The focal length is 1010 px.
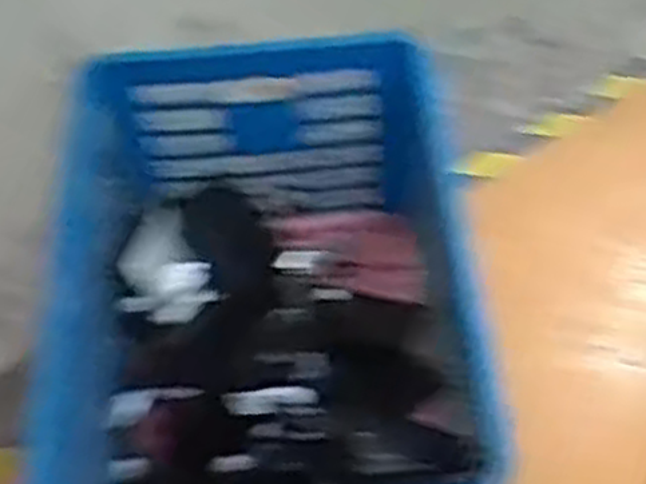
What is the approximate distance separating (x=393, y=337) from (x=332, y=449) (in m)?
0.252

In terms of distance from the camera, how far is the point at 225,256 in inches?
50.08

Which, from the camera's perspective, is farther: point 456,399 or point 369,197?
point 369,197

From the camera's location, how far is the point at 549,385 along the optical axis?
1287 millimetres

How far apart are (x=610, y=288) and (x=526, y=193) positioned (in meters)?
0.190

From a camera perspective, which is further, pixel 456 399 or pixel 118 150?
pixel 118 150

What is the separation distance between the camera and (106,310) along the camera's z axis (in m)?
1.191

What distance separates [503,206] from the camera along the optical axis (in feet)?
4.891

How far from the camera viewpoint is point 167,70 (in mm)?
1231

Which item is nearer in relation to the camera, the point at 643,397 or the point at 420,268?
the point at 643,397

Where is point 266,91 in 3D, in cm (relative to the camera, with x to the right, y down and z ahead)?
(-7.0, -18.7, 126.0)

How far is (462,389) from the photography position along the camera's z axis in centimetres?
116.7

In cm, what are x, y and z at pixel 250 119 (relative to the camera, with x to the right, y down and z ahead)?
(-9.4, -15.9, 132.1)

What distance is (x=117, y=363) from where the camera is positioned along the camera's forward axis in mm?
1182

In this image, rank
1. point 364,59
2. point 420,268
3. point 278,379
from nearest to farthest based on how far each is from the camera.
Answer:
point 278,379 → point 364,59 → point 420,268

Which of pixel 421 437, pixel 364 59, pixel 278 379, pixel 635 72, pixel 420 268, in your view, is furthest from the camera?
pixel 635 72

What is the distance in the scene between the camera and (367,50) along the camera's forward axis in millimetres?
1271

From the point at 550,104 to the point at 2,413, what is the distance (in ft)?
3.130

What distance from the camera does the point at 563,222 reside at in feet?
4.858

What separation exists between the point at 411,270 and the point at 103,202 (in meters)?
0.456

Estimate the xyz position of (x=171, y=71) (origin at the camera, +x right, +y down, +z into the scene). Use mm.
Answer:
(-183, -207, 1236)

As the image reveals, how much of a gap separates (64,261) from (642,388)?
750 mm

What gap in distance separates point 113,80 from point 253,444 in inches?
19.22
